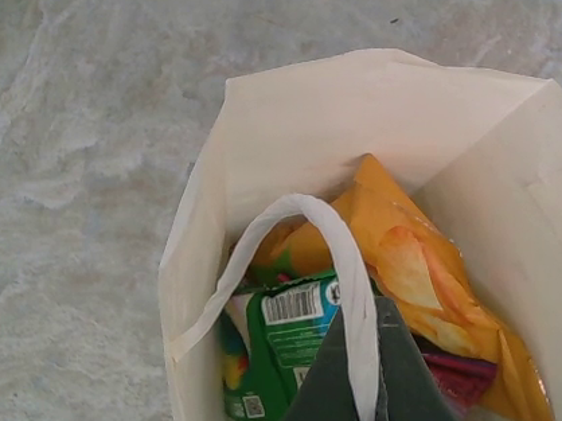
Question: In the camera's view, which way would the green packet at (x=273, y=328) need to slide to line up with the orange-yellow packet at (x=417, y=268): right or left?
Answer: right

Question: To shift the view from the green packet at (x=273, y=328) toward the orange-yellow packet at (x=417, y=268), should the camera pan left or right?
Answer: right

